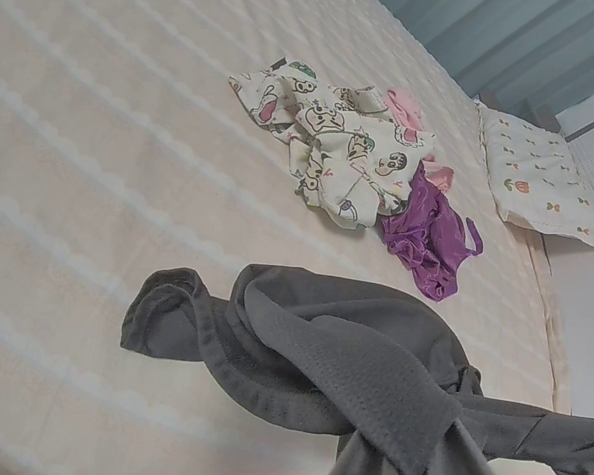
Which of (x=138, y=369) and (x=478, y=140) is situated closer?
(x=138, y=369)

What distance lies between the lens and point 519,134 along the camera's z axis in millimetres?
960

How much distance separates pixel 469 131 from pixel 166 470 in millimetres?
1108

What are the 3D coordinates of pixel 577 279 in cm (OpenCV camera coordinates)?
(80.1, 12.8, 67.7)

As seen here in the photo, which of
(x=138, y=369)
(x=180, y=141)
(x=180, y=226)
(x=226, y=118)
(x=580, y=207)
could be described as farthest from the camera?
(x=580, y=207)

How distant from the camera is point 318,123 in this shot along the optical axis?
1.271 ft

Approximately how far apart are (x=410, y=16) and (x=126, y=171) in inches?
59.15

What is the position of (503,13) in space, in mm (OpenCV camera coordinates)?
(847, -1053, 1037)

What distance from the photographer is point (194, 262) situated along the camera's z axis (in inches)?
12.30

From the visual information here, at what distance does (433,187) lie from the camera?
437 mm

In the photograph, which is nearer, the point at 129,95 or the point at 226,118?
the point at 129,95

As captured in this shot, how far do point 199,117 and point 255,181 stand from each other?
10.4cm

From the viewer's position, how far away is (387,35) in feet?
2.877

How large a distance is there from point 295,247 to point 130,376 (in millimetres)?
214

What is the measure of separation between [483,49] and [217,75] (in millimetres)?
1430

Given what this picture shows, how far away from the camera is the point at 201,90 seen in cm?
39.9

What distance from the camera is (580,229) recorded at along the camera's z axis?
66.6cm

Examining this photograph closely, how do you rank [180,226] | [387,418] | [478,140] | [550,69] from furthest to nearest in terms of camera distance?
1. [550,69]
2. [478,140]
3. [180,226]
4. [387,418]

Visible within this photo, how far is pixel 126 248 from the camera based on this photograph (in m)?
0.285

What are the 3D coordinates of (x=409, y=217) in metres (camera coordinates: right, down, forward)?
(0.153, -0.028, 0.418)

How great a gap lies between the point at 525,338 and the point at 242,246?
0.656 meters

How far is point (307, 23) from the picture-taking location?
2.024 ft

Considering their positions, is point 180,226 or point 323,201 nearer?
point 180,226
